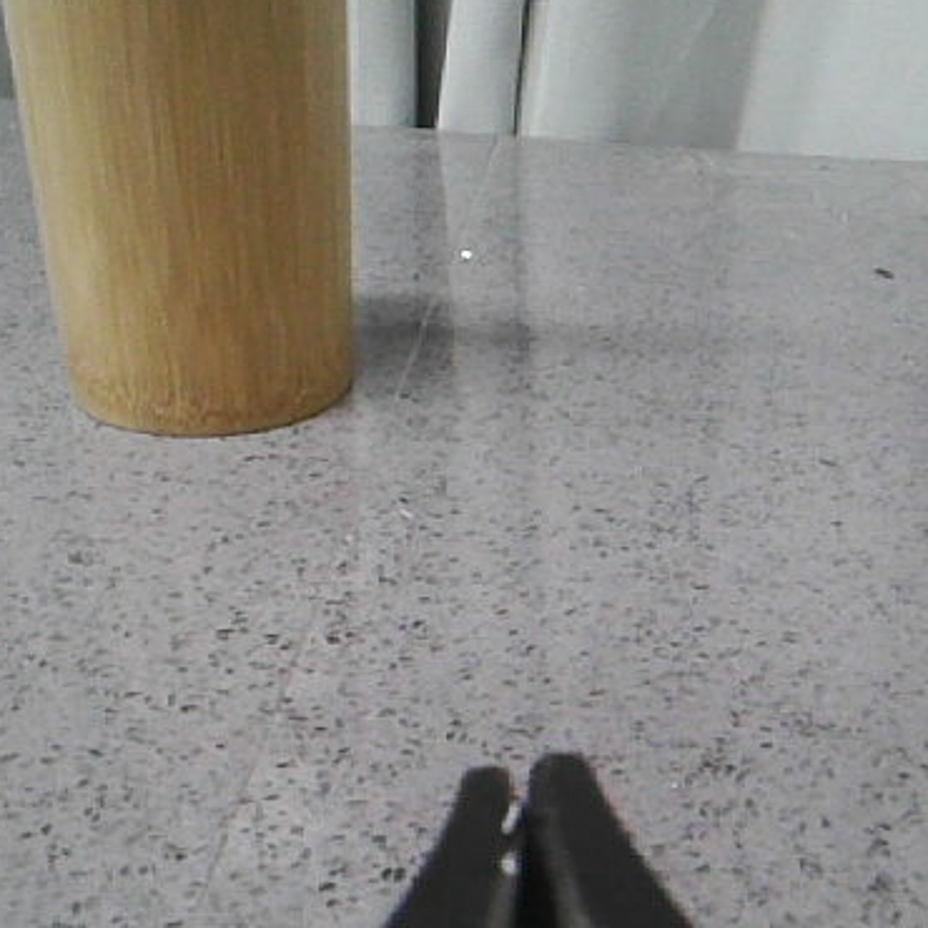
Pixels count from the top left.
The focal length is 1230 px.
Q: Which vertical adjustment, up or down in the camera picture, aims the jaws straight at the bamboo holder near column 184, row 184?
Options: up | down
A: up
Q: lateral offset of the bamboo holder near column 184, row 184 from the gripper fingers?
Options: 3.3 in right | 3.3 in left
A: 3.3 in left
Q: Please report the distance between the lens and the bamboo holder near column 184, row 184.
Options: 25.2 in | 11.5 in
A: 11.5 in
